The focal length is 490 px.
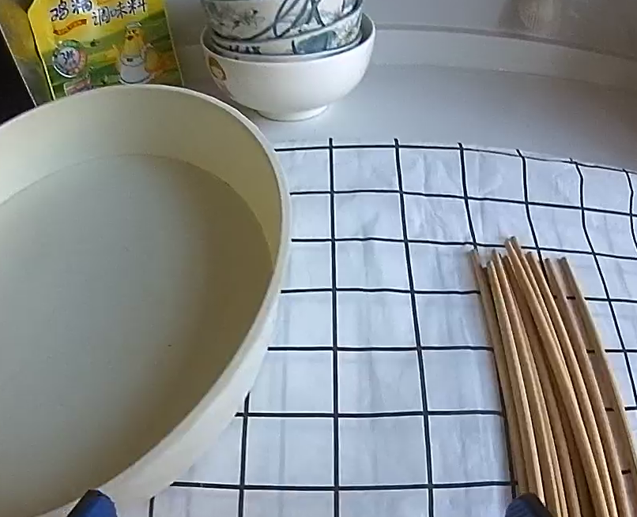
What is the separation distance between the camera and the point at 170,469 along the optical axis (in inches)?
6.74

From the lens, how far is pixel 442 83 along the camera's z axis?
0.45 m

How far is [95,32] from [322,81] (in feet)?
0.72

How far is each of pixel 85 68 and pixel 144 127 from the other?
0.14 m

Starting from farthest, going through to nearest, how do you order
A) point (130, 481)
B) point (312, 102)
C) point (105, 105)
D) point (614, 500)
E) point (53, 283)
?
point (312, 102)
point (105, 105)
point (53, 283)
point (614, 500)
point (130, 481)

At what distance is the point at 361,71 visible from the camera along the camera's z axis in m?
0.36

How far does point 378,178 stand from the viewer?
0.34 metres

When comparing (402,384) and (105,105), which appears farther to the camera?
(105,105)

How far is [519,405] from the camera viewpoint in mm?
234

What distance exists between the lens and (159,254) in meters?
0.28

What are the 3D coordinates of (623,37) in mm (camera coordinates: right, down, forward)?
(337, -273, 432)

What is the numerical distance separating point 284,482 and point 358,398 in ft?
0.20

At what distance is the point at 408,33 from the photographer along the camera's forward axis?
43.9cm

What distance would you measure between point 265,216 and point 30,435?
17.7 cm

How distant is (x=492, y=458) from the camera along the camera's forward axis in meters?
0.22

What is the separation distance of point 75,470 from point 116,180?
7.89 inches

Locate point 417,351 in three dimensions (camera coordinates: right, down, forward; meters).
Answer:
(0.056, 0.051, 0.263)

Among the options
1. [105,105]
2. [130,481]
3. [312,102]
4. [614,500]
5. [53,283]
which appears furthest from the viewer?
[312,102]

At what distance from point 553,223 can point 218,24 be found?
275 mm

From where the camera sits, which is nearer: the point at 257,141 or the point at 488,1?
the point at 257,141

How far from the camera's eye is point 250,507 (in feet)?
0.69

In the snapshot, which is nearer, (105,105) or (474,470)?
(474,470)

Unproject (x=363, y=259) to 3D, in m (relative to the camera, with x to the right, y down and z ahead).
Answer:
(0.028, 0.000, 0.302)
